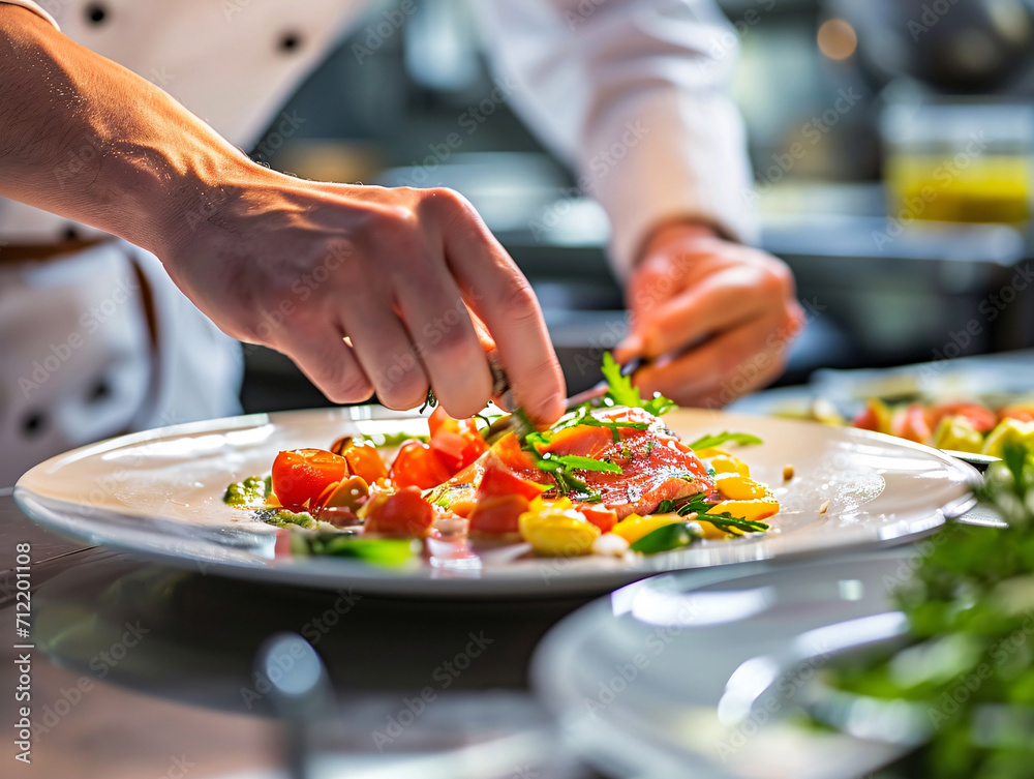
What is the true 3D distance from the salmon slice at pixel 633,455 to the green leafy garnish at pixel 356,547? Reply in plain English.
Taking depth into account, the salmon slice at pixel 633,455 and the green leafy garnish at pixel 356,547 are 14.4cm apart.
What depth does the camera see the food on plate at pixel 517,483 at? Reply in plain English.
The camera sees the food on plate at pixel 517,483 at a depth of 50.4cm.
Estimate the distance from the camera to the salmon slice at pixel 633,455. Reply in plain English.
The image puts the salmon slice at pixel 633,455 at a depth of 53.6cm.
